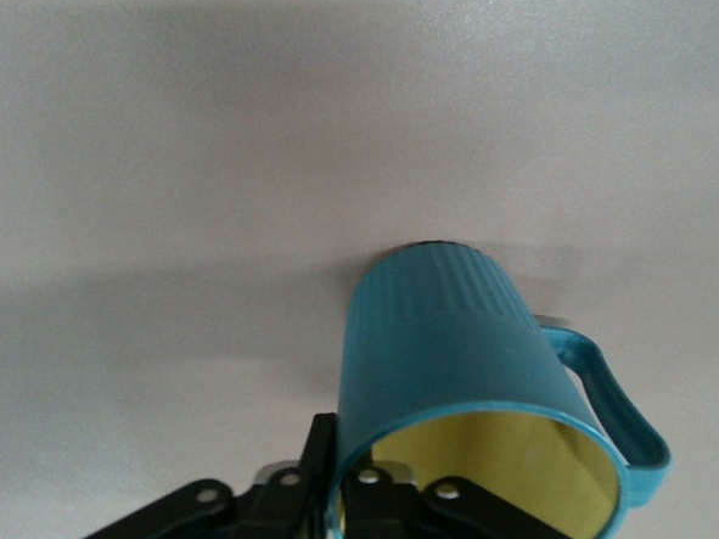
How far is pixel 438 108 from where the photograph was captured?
16.5 cm

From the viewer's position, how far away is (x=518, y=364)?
130 mm

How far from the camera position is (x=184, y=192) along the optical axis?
181mm

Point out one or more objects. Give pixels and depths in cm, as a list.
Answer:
- cup (466, 382): 12.2 cm

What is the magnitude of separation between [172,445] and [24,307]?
0.321ft

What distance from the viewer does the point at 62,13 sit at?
153mm

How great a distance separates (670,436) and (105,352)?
287mm

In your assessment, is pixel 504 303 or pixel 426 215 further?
pixel 426 215

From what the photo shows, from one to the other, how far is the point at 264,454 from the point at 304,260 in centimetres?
11.9

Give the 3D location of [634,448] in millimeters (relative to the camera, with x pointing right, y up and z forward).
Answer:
(92, -60, 154)

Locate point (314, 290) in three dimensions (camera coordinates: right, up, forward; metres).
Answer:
(-0.019, -0.009, 0.201)

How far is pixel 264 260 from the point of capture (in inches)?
7.65

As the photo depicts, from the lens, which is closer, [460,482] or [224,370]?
[460,482]

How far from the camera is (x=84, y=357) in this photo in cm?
21.9

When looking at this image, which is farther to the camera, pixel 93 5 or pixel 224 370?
pixel 224 370

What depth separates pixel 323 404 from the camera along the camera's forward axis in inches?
9.14

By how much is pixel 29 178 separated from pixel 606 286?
0.770 ft

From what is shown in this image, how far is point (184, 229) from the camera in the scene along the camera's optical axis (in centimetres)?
18.8
